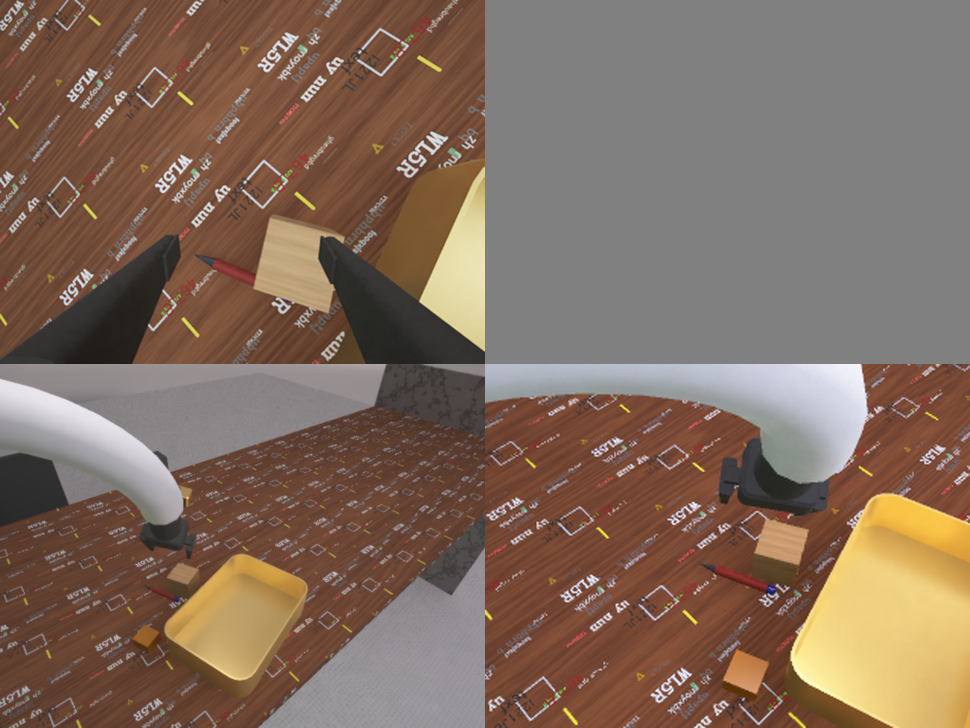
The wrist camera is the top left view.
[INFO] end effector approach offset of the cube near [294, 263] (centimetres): 2.6
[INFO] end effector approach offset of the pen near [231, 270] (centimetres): 6.2
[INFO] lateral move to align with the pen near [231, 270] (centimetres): 1.5 left
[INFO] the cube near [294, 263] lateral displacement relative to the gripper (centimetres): 3.1 right
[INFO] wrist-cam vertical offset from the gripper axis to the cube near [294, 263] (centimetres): 2.9 down
